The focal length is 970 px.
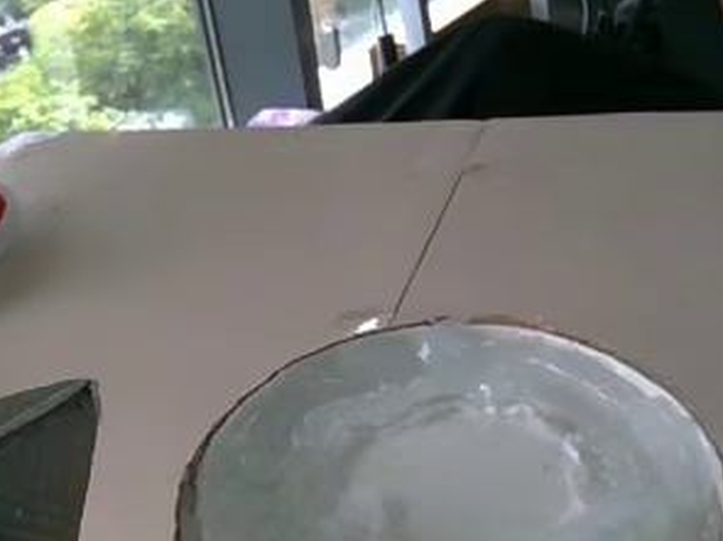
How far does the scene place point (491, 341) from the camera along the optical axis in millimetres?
106

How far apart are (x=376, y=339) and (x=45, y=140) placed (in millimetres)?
713

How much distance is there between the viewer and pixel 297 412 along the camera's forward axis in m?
0.098

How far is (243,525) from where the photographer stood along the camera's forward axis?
86 millimetres

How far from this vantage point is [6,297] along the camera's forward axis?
20.65 inches

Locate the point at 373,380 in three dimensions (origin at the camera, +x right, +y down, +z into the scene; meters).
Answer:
(0.001, 0.012, 0.102)

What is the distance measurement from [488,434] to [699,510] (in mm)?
21

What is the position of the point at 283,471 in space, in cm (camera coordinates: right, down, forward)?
(-0.8, 1.9, 9.2)

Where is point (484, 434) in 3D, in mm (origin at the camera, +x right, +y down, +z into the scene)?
(12, 16, 95)

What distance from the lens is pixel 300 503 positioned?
0.088 m

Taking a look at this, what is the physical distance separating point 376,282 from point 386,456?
1.289 feet

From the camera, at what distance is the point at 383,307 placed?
1.520ft

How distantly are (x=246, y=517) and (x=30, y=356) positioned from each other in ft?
1.329

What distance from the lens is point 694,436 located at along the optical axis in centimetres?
9.0

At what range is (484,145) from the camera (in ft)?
2.100

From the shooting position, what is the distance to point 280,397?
0.100 metres
